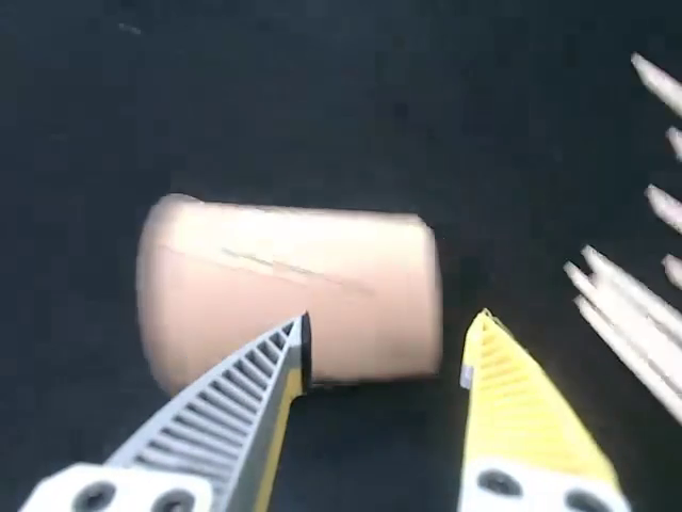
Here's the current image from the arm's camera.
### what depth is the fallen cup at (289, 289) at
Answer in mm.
The depth is 168 mm.

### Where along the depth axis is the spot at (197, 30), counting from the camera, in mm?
Depth: 295 mm.

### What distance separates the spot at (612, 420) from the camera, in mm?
Estimated at 182 mm.

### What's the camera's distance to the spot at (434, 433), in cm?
19.2 cm or so.

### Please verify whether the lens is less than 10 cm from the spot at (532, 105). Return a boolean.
False

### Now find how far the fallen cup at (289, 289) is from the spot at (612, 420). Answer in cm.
Estimated: 13.0 cm.

